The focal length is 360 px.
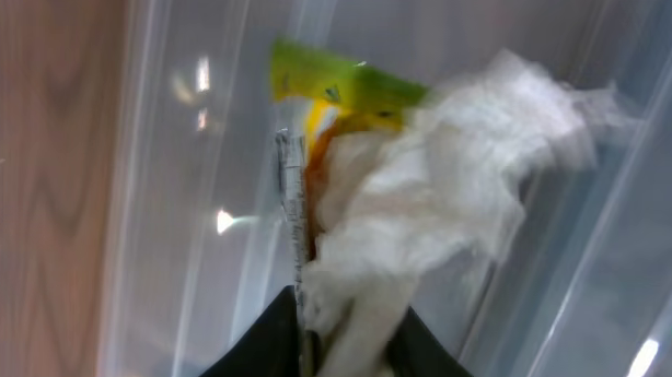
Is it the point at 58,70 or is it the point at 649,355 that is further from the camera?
the point at 58,70

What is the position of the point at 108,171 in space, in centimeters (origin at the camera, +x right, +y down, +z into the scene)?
(-15.9, -1.2, 24.6)

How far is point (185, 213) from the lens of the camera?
230mm

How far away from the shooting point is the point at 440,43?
16.3 centimetres

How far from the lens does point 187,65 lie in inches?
8.35

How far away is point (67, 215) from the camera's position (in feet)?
0.876

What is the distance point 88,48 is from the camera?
234 mm

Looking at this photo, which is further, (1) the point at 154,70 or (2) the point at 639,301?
(1) the point at 154,70

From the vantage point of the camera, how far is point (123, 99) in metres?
0.232

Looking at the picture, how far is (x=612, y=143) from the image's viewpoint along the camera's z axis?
15.4cm

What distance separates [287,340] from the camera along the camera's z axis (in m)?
0.071

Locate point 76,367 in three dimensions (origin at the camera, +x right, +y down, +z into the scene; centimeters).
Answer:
(-21.7, 15.0, 29.4)

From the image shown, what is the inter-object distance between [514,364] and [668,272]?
0.079 m

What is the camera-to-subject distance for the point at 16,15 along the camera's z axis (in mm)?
249

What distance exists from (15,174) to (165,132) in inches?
6.14

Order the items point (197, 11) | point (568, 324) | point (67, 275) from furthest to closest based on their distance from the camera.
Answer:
point (67, 275)
point (197, 11)
point (568, 324)

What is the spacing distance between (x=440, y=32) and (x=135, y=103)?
0.192 meters

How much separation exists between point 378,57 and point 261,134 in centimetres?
7.8

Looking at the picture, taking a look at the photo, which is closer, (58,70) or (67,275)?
(58,70)

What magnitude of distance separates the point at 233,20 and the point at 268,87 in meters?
0.044

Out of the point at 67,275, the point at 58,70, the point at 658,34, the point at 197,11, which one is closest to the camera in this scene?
the point at 658,34

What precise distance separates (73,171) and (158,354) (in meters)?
0.149

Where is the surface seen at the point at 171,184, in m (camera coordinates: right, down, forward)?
(-0.107, -0.003, 0.231)
